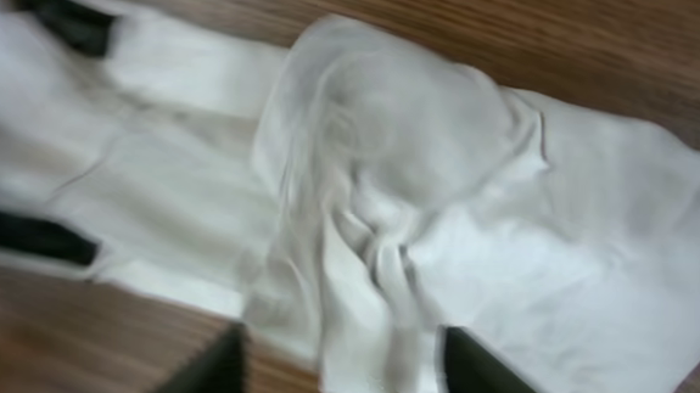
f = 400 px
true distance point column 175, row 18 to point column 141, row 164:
6.9 cm
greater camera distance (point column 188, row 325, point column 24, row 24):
point column 188, row 325
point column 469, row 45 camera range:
16.4 cm
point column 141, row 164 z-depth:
18.8 cm
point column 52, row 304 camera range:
23.1 cm
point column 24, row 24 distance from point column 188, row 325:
16.6 cm
